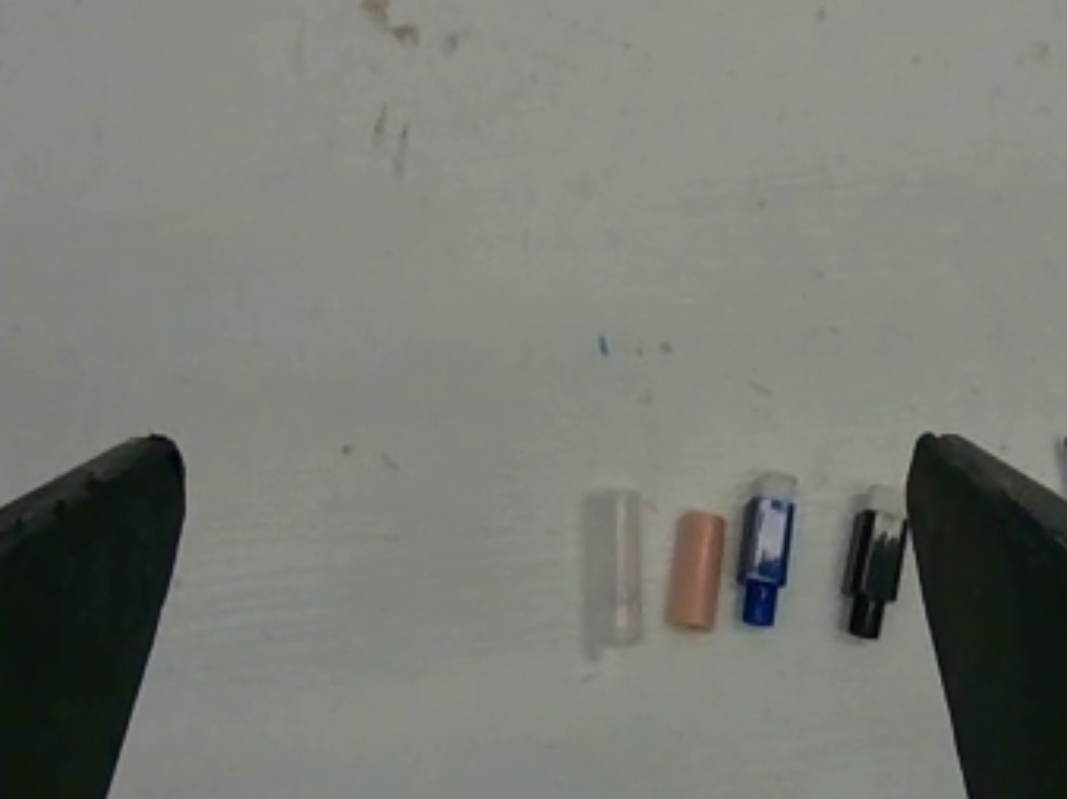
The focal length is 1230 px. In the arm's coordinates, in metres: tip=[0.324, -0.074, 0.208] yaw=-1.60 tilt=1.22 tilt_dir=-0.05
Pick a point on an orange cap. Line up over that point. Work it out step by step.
Orange cap: pixel (697, 539)
Going straight down, the gripper lands at: (546, 613)
Gap right in the picture ≈ 0.040 m
Gap up in the picture ≈ 0.019 m
Picture right, in the arm's axes = (cos(yaw), sin(yaw)) = (cos(-1.60), sin(-1.60)) = (-0.029, -1.000)
Picture up, in the arm's axes = (-sin(yaw), cos(yaw)) = (1.000, -0.029)
Move = gap right × picture right + gap up × picture up = 0.040 × (-0.029, -1.000) + 0.019 × (1.000, -0.029) = (0.018, -0.041) m
Target = tip + move = (0.324, -0.074) + (0.018, -0.041) = (0.342, -0.115) m
Length of the move = √(0.018² + (-0.041)²) = 0.045 m
Already lined up (within 0.02 m)? 0.045 ≥ 0.02, so no
